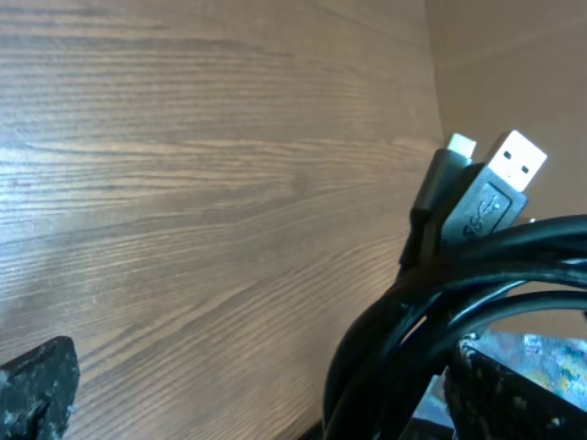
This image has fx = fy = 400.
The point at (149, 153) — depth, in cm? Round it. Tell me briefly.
Relative to the camera, the point at (149, 153) sits at a depth of 37 centimetres.
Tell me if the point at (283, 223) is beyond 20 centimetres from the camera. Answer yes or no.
yes
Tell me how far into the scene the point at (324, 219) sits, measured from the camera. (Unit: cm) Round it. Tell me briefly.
In this image, the depth of the point at (324, 219) is roughly 56 centimetres.
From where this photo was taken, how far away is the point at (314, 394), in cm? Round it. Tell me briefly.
The range from the camera to the point at (314, 394) is 52 centimetres.
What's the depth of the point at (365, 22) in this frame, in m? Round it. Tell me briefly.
The estimated depth of the point at (365, 22) from the camera is 0.70 metres.
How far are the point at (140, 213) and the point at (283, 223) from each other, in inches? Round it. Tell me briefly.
The distance of the point at (140, 213) from the point at (283, 223) is about 8 inches.
